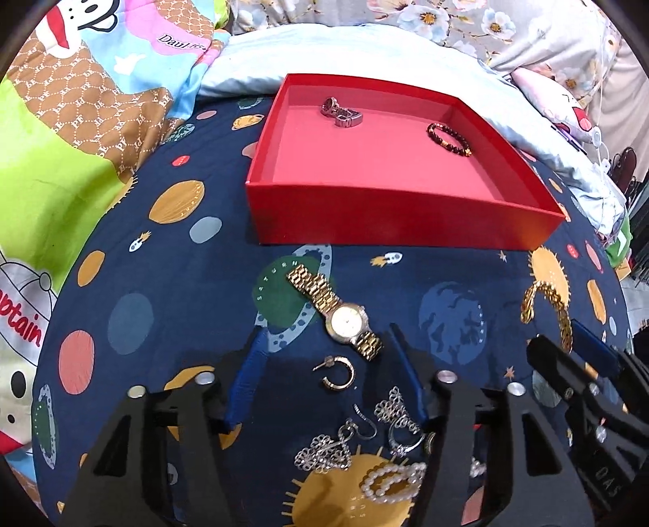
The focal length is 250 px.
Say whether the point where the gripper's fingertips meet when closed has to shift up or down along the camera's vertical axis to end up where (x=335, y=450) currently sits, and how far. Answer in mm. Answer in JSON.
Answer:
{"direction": "down", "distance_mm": 55}

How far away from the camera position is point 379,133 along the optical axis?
0.813ft

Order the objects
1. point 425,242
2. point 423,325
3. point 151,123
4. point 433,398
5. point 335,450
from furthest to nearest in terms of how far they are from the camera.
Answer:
1. point 151,123
2. point 425,242
3. point 423,325
4. point 335,450
5. point 433,398

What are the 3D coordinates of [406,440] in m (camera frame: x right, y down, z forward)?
(0.041, 0.090, 0.098)

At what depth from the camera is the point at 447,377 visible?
0.237ft

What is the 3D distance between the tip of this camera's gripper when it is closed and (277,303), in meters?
0.03

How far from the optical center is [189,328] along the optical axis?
12.2 centimetres

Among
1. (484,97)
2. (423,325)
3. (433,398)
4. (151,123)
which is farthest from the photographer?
(484,97)

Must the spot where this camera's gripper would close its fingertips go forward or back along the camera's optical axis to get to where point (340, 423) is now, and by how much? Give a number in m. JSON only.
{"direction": "back", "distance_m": 0.027}

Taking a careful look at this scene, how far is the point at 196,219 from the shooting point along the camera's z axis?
0.17 m

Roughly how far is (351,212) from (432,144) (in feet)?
0.65

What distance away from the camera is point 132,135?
195 mm

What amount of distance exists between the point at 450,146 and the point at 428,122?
0.236ft

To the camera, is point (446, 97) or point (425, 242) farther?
point (446, 97)

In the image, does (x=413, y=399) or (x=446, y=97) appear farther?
(x=446, y=97)

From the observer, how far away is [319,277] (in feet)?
0.47

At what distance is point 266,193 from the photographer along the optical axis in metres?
0.12

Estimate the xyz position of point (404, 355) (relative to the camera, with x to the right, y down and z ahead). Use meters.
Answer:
(0.031, 0.036, 0.089)

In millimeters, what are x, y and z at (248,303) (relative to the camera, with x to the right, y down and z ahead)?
(-43, 22, 133)

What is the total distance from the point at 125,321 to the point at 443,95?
16.54 inches

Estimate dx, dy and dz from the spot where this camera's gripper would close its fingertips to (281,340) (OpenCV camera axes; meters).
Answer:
(-0.022, 0.005, -0.006)

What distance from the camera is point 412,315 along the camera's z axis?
136 millimetres

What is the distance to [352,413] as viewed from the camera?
0.349 feet

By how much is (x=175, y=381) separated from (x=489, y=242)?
0.23 metres

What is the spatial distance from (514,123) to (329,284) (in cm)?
47.0

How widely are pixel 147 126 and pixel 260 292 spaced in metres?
0.26

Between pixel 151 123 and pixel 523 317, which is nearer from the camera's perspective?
pixel 523 317
